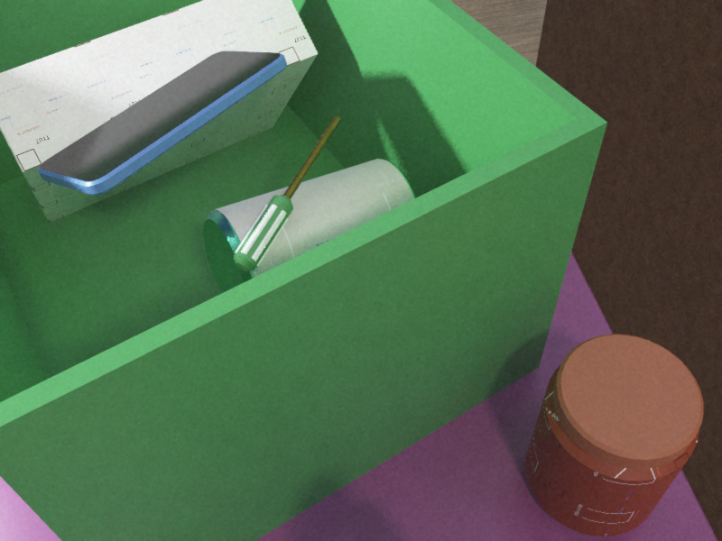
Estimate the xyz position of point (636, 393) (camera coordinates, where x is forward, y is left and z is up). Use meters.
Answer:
(0.403, -0.143, -0.064)

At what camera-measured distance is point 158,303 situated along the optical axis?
57.8cm

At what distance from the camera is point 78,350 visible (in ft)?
1.82

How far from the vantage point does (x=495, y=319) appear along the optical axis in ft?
1.46

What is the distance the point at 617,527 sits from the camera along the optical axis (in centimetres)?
44.7

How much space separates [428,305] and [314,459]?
0.12 m

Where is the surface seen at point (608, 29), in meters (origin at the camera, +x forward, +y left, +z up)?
(1.180, -0.377, 0.368)

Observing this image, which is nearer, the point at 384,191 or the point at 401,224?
the point at 401,224

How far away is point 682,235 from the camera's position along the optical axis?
108.0 centimetres

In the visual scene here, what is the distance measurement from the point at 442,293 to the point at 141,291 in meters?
0.29

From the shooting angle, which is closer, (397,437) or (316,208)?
(316,208)

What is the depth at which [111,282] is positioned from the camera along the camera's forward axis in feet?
1.94

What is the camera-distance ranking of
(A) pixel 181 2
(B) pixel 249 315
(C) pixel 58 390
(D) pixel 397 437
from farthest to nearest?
(A) pixel 181 2, (D) pixel 397 437, (B) pixel 249 315, (C) pixel 58 390

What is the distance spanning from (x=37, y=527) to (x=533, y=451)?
1.005 ft

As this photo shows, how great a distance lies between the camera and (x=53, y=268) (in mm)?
603

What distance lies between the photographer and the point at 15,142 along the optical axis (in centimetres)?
47.0

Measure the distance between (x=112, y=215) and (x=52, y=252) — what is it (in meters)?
0.06
